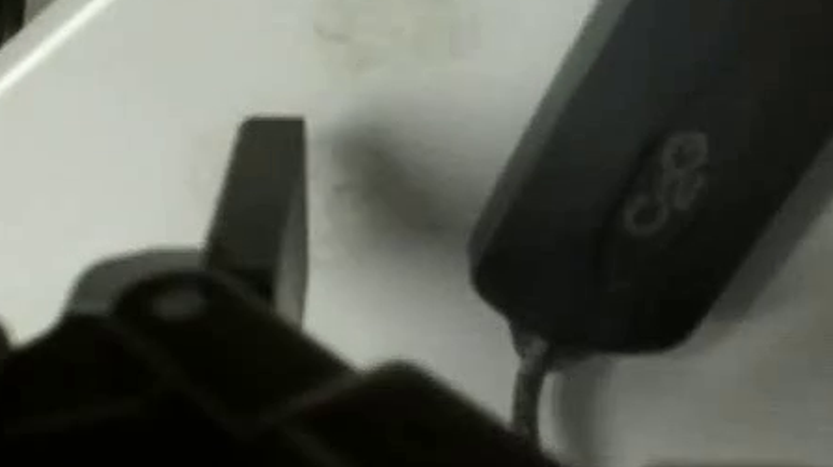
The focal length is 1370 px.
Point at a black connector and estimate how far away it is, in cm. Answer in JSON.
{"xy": [727, 53], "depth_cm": 14.4}
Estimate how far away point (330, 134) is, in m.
0.161
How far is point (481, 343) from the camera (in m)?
0.178
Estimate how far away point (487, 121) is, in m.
0.160
